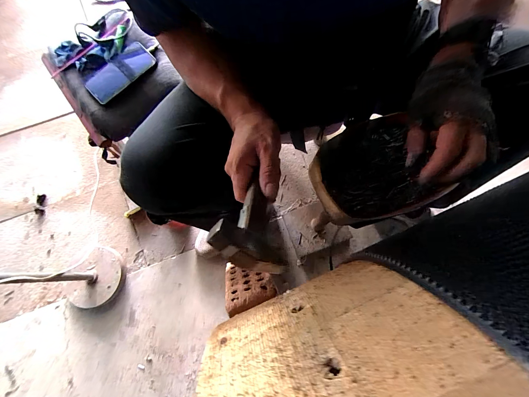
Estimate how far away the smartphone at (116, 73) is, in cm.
59.3
